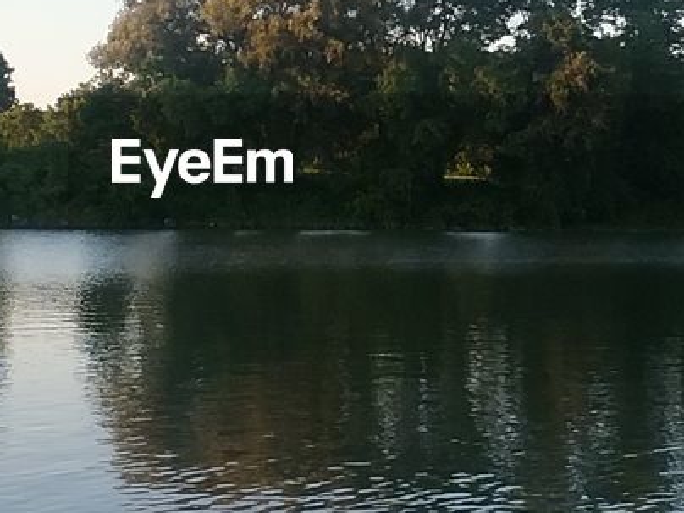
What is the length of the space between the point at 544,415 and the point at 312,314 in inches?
678

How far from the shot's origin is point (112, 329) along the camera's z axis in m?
40.9

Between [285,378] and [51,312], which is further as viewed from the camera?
[51,312]

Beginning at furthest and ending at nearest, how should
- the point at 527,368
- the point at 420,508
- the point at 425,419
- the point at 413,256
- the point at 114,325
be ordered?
1. the point at 413,256
2. the point at 114,325
3. the point at 527,368
4. the point at 425,419
5. the point at 420,508

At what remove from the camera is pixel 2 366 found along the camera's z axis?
34081 millimetres

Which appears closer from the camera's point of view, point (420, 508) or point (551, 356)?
point (420, 508)

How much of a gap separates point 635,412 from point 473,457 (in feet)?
17.5

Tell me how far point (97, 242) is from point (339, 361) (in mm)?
47198

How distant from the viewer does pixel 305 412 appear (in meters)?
28.3

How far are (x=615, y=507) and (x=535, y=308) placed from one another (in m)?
26.1

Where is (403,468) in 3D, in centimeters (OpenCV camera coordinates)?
(89, 302, 2356)

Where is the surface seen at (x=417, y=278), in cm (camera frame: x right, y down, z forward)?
(267, 77, 5778)

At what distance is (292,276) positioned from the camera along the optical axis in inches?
2279

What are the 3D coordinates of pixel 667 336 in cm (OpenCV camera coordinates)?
(807, 197, 4039)

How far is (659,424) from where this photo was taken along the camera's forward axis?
1079 inches

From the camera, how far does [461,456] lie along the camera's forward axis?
24.5m

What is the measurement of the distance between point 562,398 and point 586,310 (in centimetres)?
1688

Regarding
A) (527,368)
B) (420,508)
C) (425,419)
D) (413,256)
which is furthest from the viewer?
(413,256)

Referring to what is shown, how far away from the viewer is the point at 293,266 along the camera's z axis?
2485 inches

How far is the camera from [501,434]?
26300 millimetres

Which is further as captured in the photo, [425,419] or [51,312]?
[51,312]

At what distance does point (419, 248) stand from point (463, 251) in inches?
127

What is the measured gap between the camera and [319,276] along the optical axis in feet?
190
